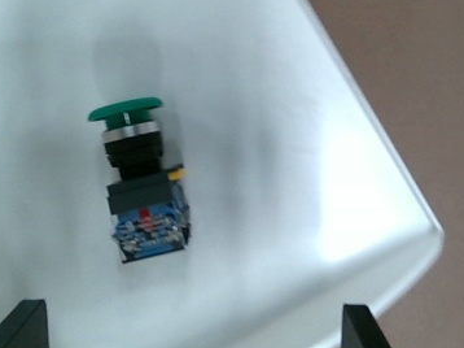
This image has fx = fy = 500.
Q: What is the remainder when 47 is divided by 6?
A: The remainder is 5, because 6 times 7 is 42 and 47 minus 42 is 5.
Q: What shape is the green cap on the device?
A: A flat, rounded mushroom shape
Q: The green-capped button at (138, 170) right of the gripper?
A: No.
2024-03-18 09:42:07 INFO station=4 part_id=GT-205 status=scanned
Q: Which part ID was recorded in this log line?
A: GT-205
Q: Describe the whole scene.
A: A push-button-like device with a green cap, a black body and a blue-and-red patterned lower part lies on a glossy white surface. A bright reflection shows on the right, and a brown area lies beyond the white edge. Two dark gripper tips are visible at the bottom of the view.
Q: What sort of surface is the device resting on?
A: It is resting on a smooth, shiny white surface that looks like a tray or bin.
Q: Operator here: in the gripper camera, should I jog up or down to aim at the green-capped button at (138, 170)?
A: Up.
